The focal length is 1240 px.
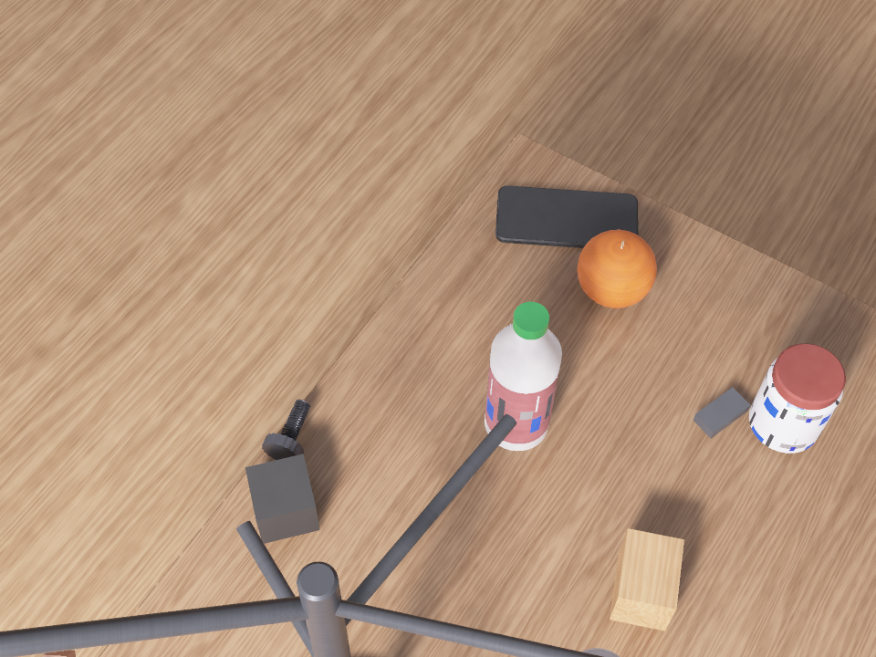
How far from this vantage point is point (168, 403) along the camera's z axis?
1.908 meters

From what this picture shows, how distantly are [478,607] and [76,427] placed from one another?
98.5cm

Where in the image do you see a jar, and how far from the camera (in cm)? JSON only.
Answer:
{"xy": [797, 398], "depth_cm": 110.1}

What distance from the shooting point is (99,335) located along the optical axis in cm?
197.1

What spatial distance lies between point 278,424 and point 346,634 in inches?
45.73

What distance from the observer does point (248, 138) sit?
7.182 feet

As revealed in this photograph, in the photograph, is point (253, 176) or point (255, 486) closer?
point (255, 486)

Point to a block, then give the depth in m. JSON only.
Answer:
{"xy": [282, 498], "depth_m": 1.095}

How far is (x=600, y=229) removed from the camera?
51.58 inches

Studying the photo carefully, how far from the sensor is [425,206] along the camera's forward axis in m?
2.113

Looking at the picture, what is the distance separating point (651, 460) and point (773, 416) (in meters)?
0.120

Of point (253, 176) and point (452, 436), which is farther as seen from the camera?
point (253, 176)

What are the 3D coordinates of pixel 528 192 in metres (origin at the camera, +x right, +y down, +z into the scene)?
(0.098, -0.147, 1.336)

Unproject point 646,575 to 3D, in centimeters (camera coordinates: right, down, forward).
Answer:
(17.8, 21.1, 105.7)

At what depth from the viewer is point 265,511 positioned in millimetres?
1089

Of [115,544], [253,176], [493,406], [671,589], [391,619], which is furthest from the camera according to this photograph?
[253,176]

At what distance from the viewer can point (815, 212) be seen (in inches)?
83.29

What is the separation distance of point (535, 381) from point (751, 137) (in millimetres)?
1288

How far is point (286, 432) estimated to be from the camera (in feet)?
3.807
